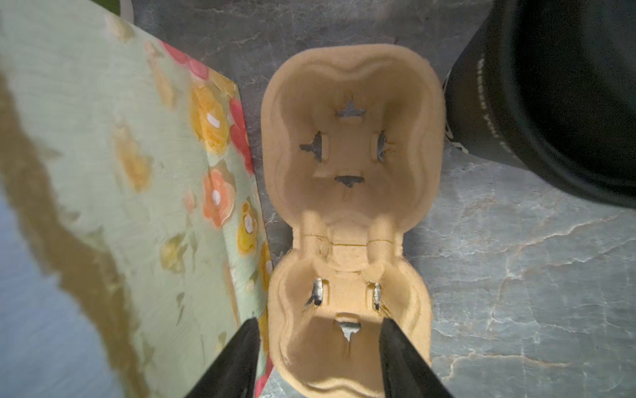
Q1. If you stretched a string from the brown two-cell pulp carrier located at x=349, y=226 straight to the surface at x=187, y=255, how long would it be? Reply in plain English.
A1. 3.5 in or so.

Q2. What's the spatial distance between the black paper cup located at x=566, y=99 and the surface at x=279, y=382? Reply in plain English.
A2. Close to 10.7 in.

Q3. Along the viewing direction, how far away is the black paper cup located at x=566, y=99? Reply in plain English.
A3. Its depth is about 2.3 in.

Q4. Depth to the brown two-cell pulp carrier located at x=349, y=226, please. Reply in plain English.
A4. It's roughly 5.9 in from the lens.

Q5. In terms of depth, which comes first from the camera: the surface at x=81, y=358 or the surface at x=279, y=382? Reply in plain English.
A5. The surface at x=81, y=358 is the nearer one.

Q6. Camera distance of the surface at x=419, y=299? Reply in plain English.
A6. Its depth is about 5.9 in.

